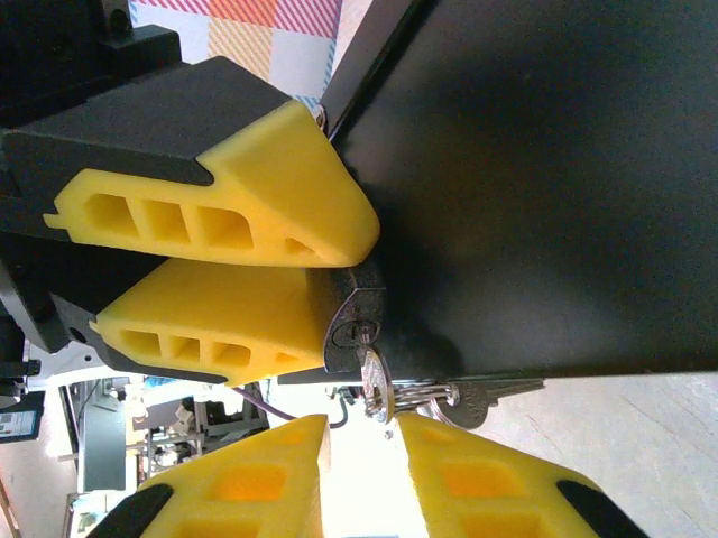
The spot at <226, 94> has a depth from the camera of 99 millimetres.
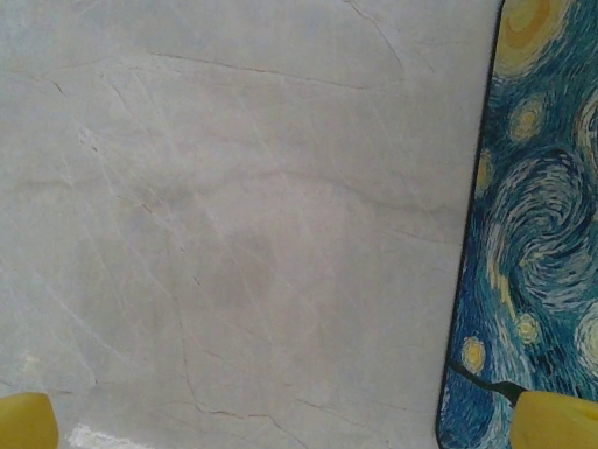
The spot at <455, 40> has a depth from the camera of 236 millimetres.
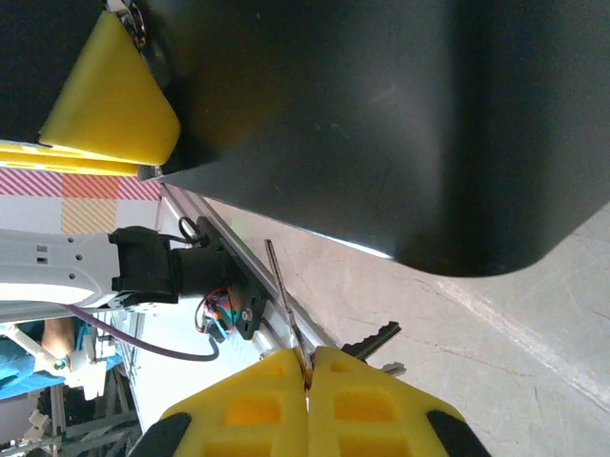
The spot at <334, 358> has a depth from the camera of 84 millimetres.
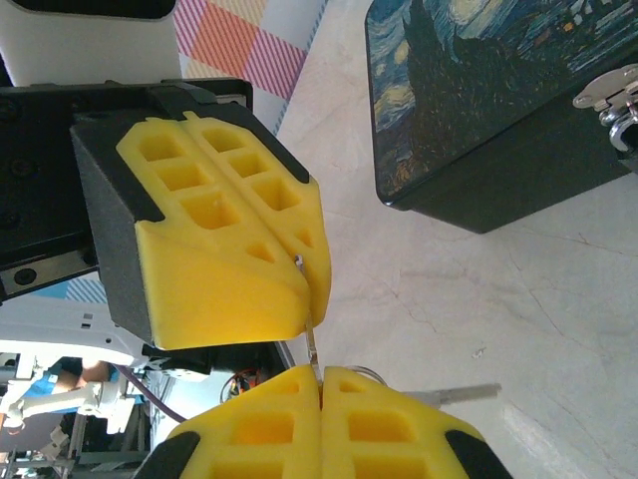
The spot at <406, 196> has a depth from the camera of 218 millimetres.
